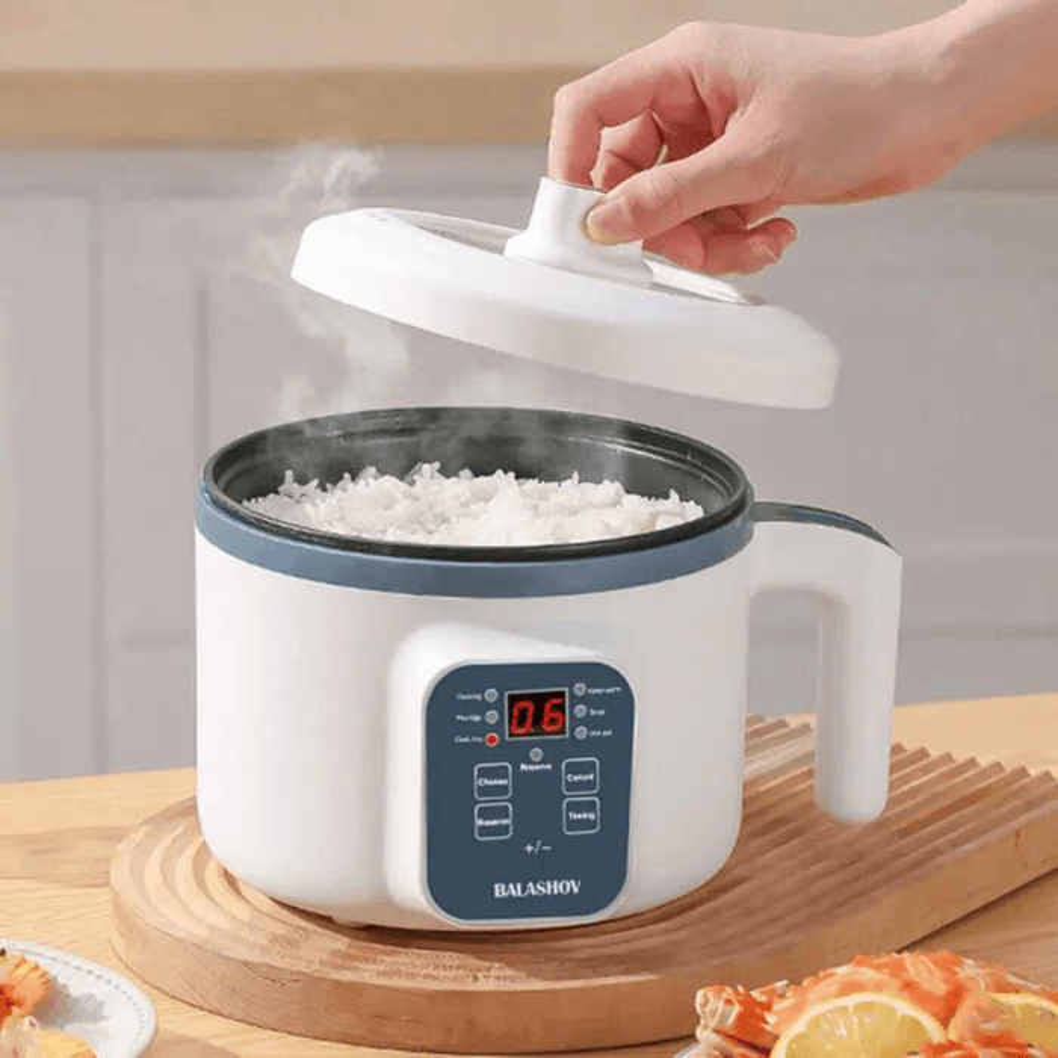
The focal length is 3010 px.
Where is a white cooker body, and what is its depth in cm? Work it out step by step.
Pixel: (365, 732)
Opposite edges: (201, 736), (741, 723)
Size in the image = √((741 - 201)² + (736 - 723)²) = 540 px
Physical size ≈ 19.3 cm
Distance = focal length × physical size / size in the image = 3010 × 19.3 / 540 = 107.6 cm
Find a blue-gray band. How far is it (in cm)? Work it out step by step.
Pixel: (464, 572)
Opposite edges: (201, 531), (741, 549)
Size in the image = √((741 - 201)² + (549 - 531)²) = 540 px
Physical size ≈ 18.9 cm
Distance = focal length × physical size / size in the image = 3010 × 18.9 / 540 = 105.3 cm
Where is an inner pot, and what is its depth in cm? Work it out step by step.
Pixel: (479, 457)
Opposite edges: (207, 466), (742, 475)
Size in the image = √((742 - 207)² + (475 - 466)²) = 535 px
Physical size ≈ 21.3 cm
Distance = focal length × physical size / size in the image = 3010 × 21.3 / 535 = 119.8 cm
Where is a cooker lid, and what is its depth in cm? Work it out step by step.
Pixel: (569, 301)
Opposite edges: (301, 238), (836, 369)
Size in the image = √((836 - 301)² + (369 - 238)²) = 551 px
Physical size ≈ 19.4 cm
Distance = focal length × physical size / size in the image = 3010 × 19.4 / 551 = 106.0 cm
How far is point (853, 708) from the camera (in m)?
1.151
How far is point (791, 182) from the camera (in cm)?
126.0
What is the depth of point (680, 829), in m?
1.097
